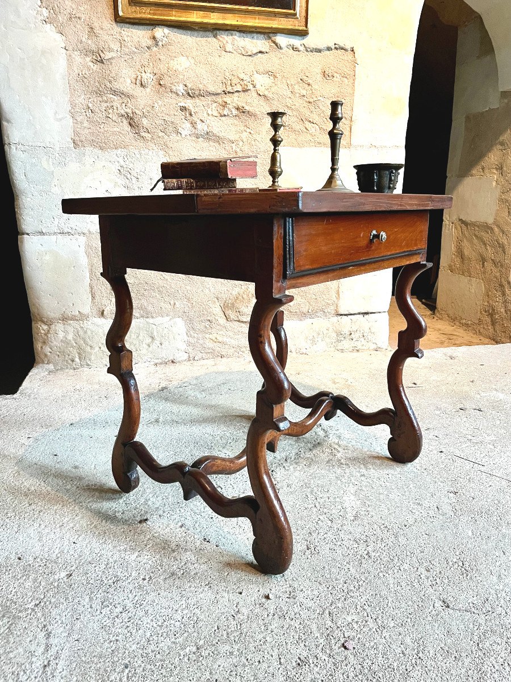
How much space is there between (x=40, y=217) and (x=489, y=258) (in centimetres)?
291

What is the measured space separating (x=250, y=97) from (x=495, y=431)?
1.85 m

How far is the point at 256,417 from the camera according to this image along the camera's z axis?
1.05 meters

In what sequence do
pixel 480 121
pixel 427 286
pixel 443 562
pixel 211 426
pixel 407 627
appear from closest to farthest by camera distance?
pixel 407 627 → pixel 443 562 → pixel 211 426 → pixel 480 121 → pixel 427 286

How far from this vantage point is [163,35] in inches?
87.7

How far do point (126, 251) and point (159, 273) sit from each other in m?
1.22

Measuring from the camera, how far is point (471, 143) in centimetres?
354

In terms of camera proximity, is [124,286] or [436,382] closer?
[124,286]

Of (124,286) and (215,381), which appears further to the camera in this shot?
(215,381)

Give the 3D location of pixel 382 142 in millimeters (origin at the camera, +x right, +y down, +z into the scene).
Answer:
(668, -1045, 2600)

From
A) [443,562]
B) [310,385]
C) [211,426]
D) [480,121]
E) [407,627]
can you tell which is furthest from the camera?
[480,121]

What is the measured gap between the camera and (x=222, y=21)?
2252 mm

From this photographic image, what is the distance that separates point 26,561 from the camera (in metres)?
1.12

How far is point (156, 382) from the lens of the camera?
7.48 ft

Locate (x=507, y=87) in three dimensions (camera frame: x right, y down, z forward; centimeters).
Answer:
(159, -160, 311)

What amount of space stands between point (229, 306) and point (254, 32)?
4.27ft

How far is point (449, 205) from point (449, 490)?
804 mm

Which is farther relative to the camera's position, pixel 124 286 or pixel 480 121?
pixel 480 121

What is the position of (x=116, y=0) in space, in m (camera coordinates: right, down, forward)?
(-0.60, -1.48, 2.14)

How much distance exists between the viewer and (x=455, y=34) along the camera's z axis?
4.26 metres

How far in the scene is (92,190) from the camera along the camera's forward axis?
2.32 metres

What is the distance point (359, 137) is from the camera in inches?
100

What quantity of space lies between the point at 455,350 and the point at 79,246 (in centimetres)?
204
